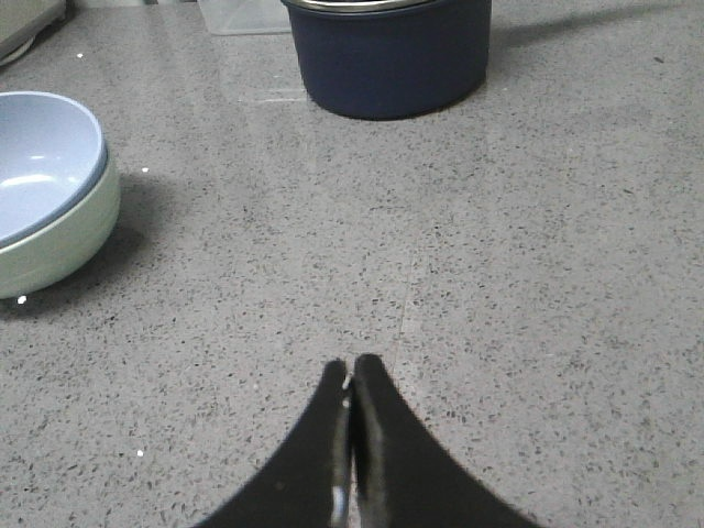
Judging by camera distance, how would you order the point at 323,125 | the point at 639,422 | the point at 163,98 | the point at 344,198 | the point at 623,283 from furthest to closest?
the point at 163,98 > the point at 323,125 > the point at 344,198 > the point at 623,283 > the point at 639,422

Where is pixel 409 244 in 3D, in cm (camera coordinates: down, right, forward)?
(-0.4, 3.6, 31.9)

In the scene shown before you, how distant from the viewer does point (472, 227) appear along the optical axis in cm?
32.3

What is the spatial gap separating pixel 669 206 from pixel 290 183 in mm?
235

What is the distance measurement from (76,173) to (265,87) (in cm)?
18.9

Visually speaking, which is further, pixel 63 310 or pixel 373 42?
pixel 373 42

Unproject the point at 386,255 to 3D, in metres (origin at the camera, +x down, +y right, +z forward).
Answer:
(0.003, 0.022, 0.315)

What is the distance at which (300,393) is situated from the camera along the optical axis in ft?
0.844

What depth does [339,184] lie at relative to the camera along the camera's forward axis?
1.218ft

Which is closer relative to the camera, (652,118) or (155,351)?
(155,351)

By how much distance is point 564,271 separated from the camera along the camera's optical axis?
28.9cm

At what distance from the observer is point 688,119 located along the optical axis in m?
0.370

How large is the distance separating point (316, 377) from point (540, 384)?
103 millimetres

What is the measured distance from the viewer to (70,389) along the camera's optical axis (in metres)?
0.277

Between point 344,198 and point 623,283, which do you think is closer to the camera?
point 623,283

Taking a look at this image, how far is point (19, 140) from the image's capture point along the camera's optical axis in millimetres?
371

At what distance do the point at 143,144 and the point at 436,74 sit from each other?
0.241 metres

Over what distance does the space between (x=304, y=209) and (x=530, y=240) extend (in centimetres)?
14.3

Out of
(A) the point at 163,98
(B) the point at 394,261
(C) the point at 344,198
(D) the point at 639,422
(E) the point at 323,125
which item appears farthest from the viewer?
(A) the point at 163,98

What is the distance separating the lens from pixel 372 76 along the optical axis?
1.295 feet

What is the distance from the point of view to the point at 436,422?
23.7 cm

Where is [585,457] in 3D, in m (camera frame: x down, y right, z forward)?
(0.082, 0.095, 0.218)

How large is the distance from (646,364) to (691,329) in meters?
0.031
